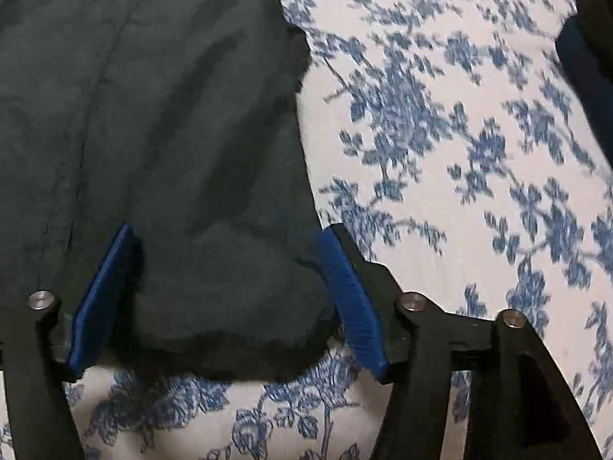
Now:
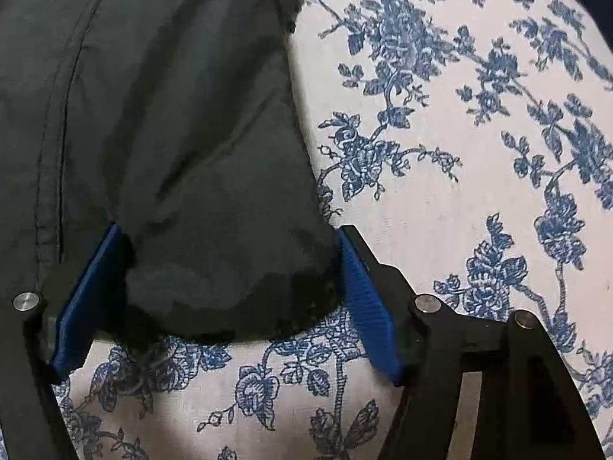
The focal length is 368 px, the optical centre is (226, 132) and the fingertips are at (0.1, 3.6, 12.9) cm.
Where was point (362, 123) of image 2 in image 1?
[359, 192]
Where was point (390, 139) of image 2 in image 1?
[384, 210]
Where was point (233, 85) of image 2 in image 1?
[245, 142]
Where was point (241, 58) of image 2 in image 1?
[256, 120]
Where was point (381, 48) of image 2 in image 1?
[381, 118]
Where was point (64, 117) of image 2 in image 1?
[82, 147]
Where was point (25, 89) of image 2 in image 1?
[42, 112]
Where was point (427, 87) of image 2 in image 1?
[421, 162]
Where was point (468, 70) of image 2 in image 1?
[460, 148]
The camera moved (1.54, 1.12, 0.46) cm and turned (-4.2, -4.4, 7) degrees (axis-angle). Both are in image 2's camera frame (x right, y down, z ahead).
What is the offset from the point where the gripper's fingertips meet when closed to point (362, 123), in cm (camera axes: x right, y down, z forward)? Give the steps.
Same point in image 1: (359, 192)
Lens distortion: small
Corrected for the turn = (359, 192) rotated by (4.2, 4.4, -7) degrees = (396, 147)
Parallax in x = 396 - 362 = 34 px
Pixels from centre = 396 - 226 = 170 px
Depth = (focal length * move right - pixels from centre * move ahead) / parallax = (368 * 1.54 - 170 * 0.46) / 34 = (566.72 - 78.2) / 34 = 488.52 / 34 = 14.4 cm
Right of the camera ≈ 5.6 cm
Down from the camera ≈ -0.4 cm
Offset = (right, down, depth) - fingertips = (5.6, -0.4, 14.4) - (0.1, 3.6, 12.9) = (5.5, -4.0, 1.5) cm
Is that point where the fingertips would close? no
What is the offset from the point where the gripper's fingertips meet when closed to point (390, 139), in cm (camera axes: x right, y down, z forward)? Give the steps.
Same point in image 1: (384, 210)
Lens distortion: too large to triangulate
Depth ≈ 13.8 cm
Right of the camera ≈ 6.6 cm
Down from the camera ≈ 0.2 cm
Offset = (right, down, depth) - fingertips = (6.6, 0.2, 13.8) - (0.1, 3.6, 12.9) = (6.5, -3.4, 0.9) cm
Is that point where the fingertips would close? no
